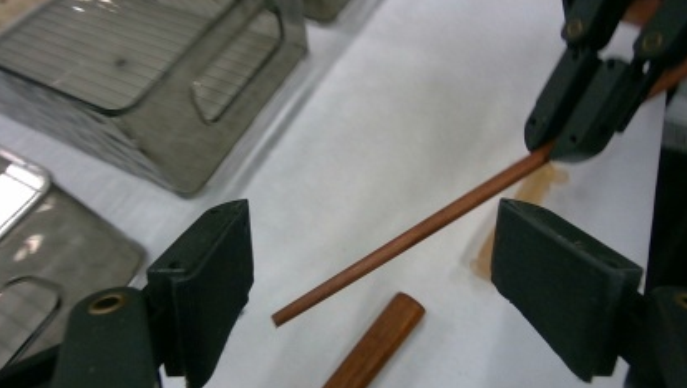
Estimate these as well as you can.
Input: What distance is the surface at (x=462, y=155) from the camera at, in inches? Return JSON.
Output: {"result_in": 8.8}
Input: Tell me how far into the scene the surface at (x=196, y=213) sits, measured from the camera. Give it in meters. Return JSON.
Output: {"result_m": 0.212}
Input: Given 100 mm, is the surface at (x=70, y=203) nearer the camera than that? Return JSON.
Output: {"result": false}
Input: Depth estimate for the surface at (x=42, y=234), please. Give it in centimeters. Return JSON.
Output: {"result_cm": 13.6}
